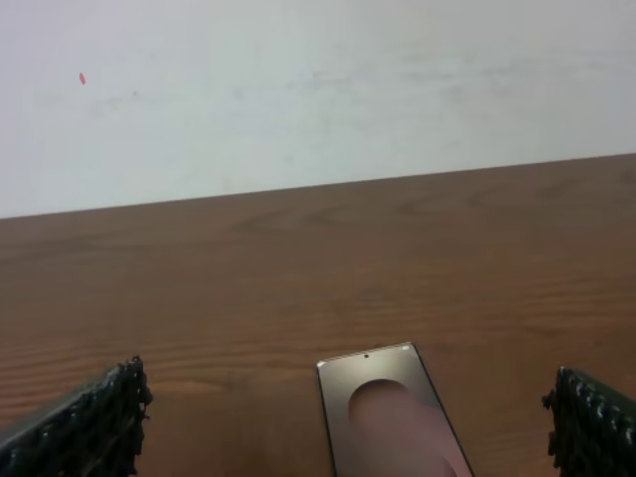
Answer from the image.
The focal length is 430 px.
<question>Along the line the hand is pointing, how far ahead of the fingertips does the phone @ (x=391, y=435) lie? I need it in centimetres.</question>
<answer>It's 12.0 cm.</answer>
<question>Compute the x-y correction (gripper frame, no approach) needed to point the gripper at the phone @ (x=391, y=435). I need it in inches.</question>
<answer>It's 0.9 in right and 6.3 in down.</answer>
